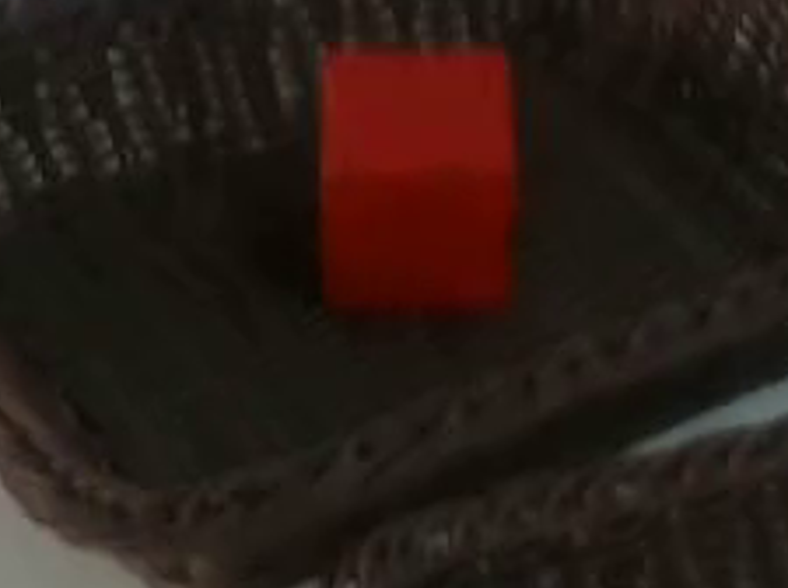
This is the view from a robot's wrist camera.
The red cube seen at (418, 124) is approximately 0.05 m in width.
